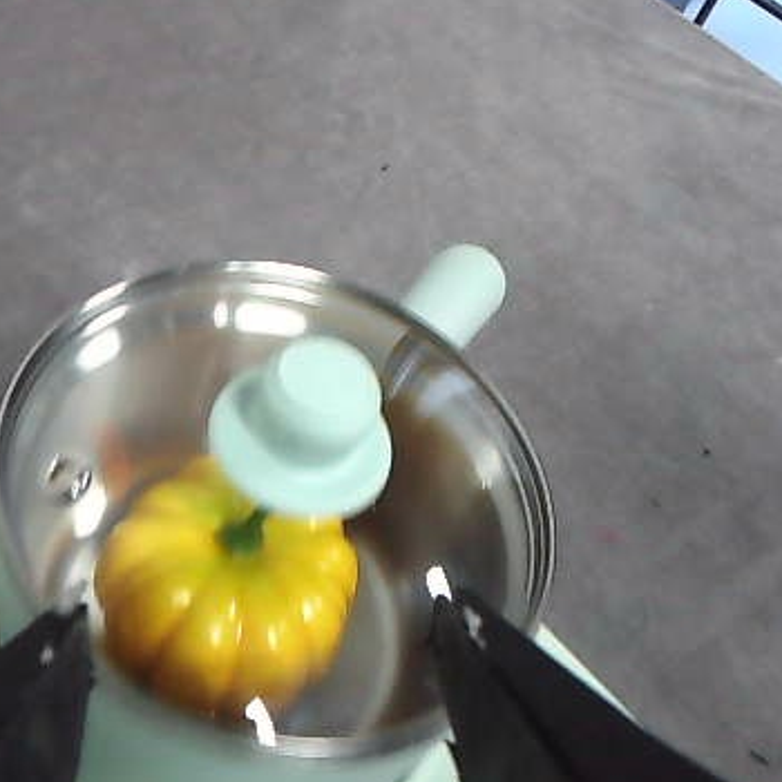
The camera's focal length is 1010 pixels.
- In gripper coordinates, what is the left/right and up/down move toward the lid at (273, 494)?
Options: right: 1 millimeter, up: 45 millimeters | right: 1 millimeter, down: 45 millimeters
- right: 1 millimeter, down: 45 millimeters
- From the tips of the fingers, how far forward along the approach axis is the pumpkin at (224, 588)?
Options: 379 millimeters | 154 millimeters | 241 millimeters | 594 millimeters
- 154 millimeters
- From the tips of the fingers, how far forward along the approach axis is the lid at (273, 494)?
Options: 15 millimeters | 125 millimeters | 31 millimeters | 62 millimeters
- 125 millimeters
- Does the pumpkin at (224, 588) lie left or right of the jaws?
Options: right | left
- left
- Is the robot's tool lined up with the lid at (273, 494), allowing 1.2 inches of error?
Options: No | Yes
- No
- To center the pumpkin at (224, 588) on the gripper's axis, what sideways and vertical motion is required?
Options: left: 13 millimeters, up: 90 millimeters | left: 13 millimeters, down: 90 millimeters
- left: 13 millimeters, down: 90 millimeters
